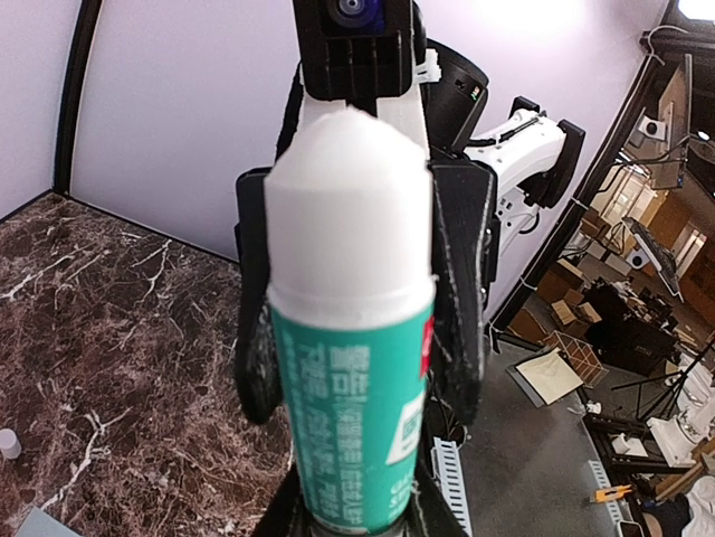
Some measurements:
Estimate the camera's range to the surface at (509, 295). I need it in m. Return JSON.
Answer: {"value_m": 0.770}
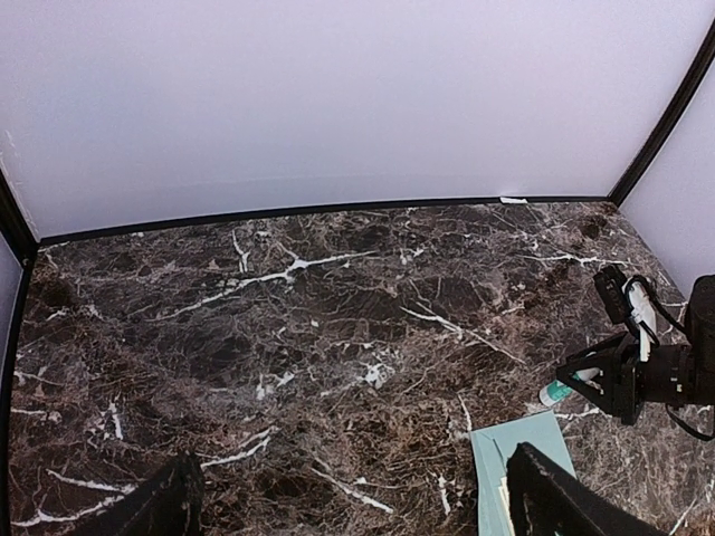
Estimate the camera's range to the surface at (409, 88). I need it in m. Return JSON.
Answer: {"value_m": 0.448}
